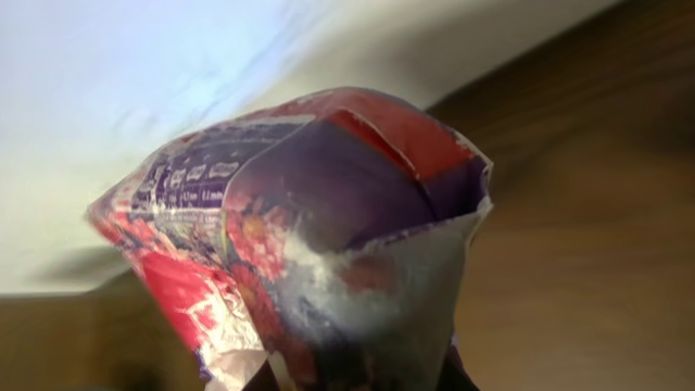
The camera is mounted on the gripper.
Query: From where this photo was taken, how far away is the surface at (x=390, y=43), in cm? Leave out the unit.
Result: 22.4
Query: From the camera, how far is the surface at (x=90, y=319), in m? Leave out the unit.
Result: 0.784
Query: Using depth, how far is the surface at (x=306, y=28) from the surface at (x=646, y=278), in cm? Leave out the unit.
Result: 23.1
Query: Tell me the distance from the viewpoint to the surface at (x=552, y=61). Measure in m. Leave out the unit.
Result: 0.236
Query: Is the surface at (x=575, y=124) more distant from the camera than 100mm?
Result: yes
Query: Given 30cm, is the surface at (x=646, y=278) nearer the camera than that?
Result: yes
